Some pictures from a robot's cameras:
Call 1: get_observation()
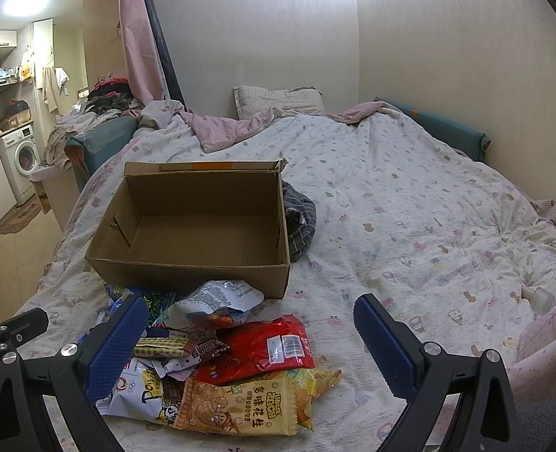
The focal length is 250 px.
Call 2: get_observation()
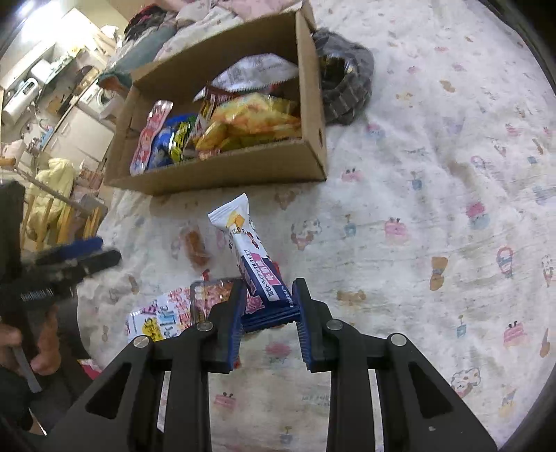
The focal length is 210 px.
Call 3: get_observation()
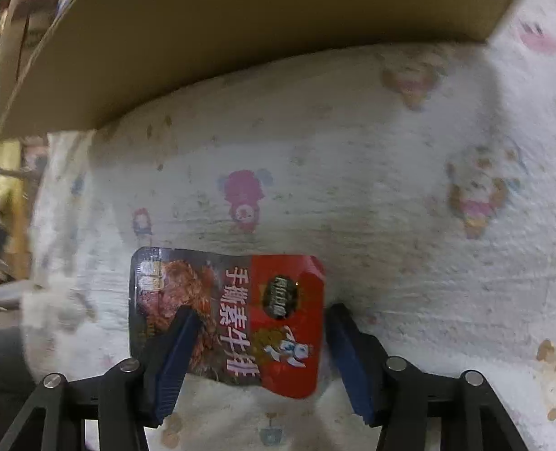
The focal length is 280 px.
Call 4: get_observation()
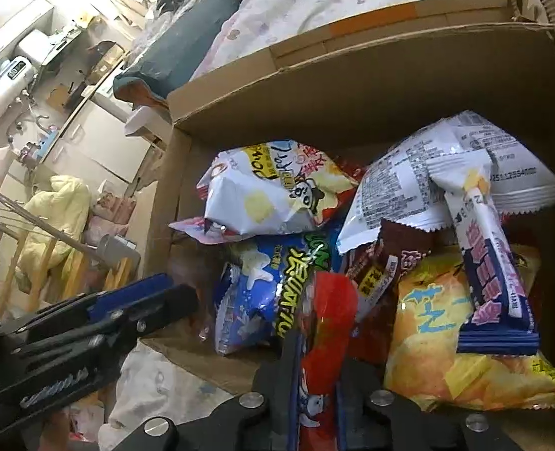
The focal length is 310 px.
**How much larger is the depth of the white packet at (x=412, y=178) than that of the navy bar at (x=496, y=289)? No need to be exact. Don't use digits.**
Fifty millimetres.

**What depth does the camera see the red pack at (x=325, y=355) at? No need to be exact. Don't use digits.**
Eighty-five millimetres.

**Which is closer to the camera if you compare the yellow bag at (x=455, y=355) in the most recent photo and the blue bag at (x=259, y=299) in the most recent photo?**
The yellow bag.

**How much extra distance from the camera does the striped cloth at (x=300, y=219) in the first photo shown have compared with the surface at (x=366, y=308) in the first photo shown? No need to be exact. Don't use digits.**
Three hundred twenty-seven millimetres.

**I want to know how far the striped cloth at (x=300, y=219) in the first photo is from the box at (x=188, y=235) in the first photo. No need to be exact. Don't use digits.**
Two hundred one millimetres.

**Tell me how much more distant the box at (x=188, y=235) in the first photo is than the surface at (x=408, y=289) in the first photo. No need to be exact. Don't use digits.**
Eighty-six millimetres.

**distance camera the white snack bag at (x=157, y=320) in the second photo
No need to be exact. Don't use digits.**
One hundred sixty-six millimetres.

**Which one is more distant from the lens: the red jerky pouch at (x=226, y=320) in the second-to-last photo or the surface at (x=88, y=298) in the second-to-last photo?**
The surface at (x=88, y=298) in the second-to-last photo.

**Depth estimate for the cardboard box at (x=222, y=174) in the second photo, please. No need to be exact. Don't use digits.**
One hundred ninety-seven millimetres.

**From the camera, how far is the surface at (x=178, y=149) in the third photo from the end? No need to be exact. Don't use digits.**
Two hundred twenty-two millimetres.

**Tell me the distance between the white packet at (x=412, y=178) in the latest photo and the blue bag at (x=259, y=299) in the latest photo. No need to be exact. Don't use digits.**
One hundred six millimetres.

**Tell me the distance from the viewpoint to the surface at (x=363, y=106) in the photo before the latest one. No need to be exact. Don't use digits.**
Eighty-two millimetres.

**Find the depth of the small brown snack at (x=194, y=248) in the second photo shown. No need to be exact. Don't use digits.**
Two hundred thirty-five millimetres.

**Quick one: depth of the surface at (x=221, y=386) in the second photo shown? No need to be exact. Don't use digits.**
One hundred fifty-seven millimetres.

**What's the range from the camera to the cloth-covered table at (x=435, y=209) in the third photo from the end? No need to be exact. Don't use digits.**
One hundred forty-seven millimetres.

